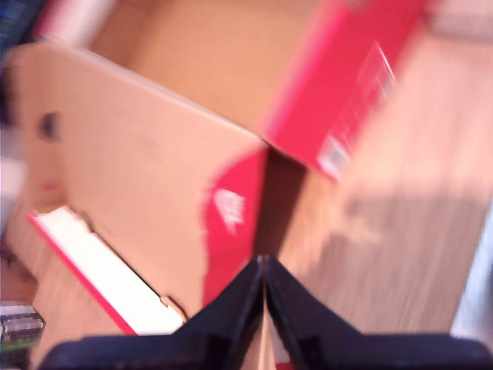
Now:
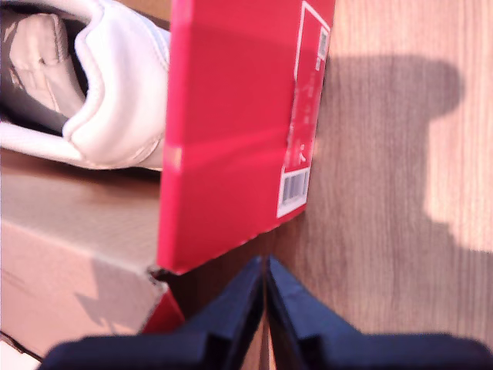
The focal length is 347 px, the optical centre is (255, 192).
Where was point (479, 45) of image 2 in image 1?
[480, 104]
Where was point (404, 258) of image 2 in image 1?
[393, 224]
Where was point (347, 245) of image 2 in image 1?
[358, 208]
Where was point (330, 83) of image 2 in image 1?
[383, 104]
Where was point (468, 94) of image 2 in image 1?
[465, 130]
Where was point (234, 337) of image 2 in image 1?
on the gripper
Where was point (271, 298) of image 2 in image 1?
on the gripper
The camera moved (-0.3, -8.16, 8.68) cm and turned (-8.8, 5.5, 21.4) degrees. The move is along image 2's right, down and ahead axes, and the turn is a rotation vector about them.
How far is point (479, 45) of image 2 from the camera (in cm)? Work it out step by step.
Match in image 1: (480, 104)
Lens distortion: small
With the camera's turn undone = (480, 104) rotated by (8.8, -5.5, -21.4) degrees = (392, -21)
Disparity in x = 392 - 479 = -87 px
Pixels from centre = 392 - 255 = 137 px
Depth = (focal length * move right - pixels from centre * move ahead) / disparity = (347 * (-0.3) - 137 * 8.68) / (-87) = (-104.1 - 1189.16) / (-87) = -1293.26 / (-87) = 14.9 cm
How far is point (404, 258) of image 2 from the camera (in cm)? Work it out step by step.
Match in image 1: (393, 224)
Lens distortion: small
With the camera's turn undone = (393, 224) rotated by (8.8, -5.5, -21.4) degrees = (350, 126)
Disparity in y = 126 - 258 = -132 px
Pixels from centre = 126 - 192 = -66 px
Depth = (focal length * move down - pixels from centre * move ahead) / disparity = (347 * (-8.16) - (-66) * 8.68) / (-132) = (-2831.52 - (-572.88)) / (-132) = -2258.64 / (-132) = 17.1 cm
